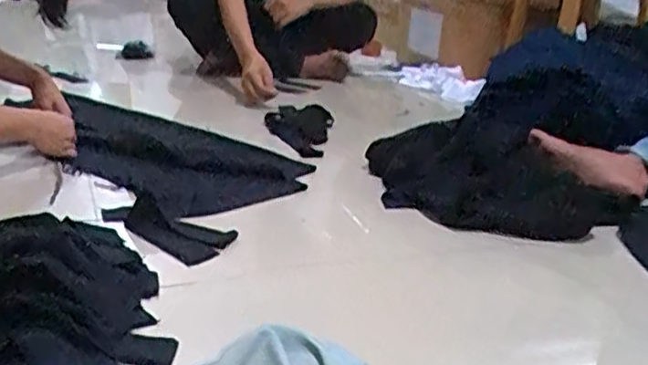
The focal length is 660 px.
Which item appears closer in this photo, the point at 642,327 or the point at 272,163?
the point at 642,327

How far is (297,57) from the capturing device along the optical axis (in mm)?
2536

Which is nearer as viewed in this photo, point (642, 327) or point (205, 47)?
point (642, 327)

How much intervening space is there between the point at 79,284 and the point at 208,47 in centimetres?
175.2

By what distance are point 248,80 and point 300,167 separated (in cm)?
70.4

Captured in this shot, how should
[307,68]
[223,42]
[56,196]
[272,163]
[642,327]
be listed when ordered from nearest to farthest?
1. [642,327]
2. [56,196]
3. [272,163]
4. [223,42]
5. [307,68]

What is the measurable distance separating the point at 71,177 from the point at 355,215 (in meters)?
1.08

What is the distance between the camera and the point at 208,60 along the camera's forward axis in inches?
91.14

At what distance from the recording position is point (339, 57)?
2.47 m

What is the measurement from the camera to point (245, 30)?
2.09 meters

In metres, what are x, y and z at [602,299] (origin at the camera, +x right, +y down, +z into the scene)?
(0.409, 0.172, 0.973)

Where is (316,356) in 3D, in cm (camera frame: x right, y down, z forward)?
(-0.5, 12.1, 46.3)

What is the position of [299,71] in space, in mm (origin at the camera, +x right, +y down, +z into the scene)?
(-91, -418, 2504)

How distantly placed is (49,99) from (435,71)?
1.62 metres

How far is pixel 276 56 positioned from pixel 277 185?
4.125ft

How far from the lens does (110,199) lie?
1.14 metres

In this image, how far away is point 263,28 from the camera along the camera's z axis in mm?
2441

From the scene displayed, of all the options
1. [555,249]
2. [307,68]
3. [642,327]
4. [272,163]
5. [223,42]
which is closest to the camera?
[642,327]

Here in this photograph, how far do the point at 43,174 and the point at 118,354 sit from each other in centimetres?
107.4

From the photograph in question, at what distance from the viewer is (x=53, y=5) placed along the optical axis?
4.302 feet

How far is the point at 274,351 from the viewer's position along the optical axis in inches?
17.65

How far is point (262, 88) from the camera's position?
188.9 centimetres

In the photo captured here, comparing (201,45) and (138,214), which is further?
(201,45)
